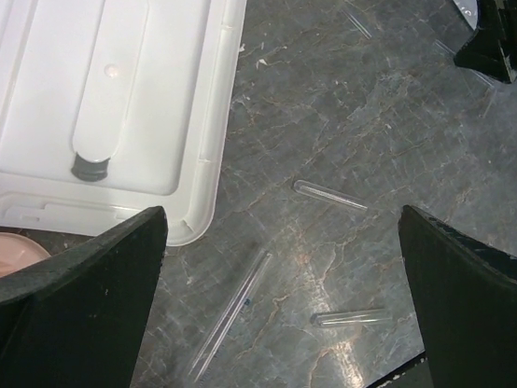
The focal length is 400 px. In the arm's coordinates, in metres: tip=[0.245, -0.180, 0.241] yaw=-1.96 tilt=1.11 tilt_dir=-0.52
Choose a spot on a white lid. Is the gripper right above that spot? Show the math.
White lid: at (92, 91)
Spot straight below the gripper: (222, 237)
Error right in the image ≈ -0.118 m
Error up in the image ≈ 0.127 m
Image right, in the arm's axes = (cos(yaw), sin(yaw)) = (cos(-1.96), sin(-1.96)) = (-0.379, -0.925)
Image up, in the arm's axes = (-sin(yaw), cos(yaw)) = (0.925, -0.379)
Move = error right × image right + error up × image up = -0.118 × (-0.379, -0.925) + 0.127 × (0.925, -0.379) = (0.162, 0.061) m
New position = tip + move = (0.245, -0.180) + (0.162, 0.061) = (0.407, -0.119) m
Length of the move = √(0.162² + 0.061²) = 0.173 m
Lined up (within 0.02 m)? 0.173 ≥ 0.02, so no
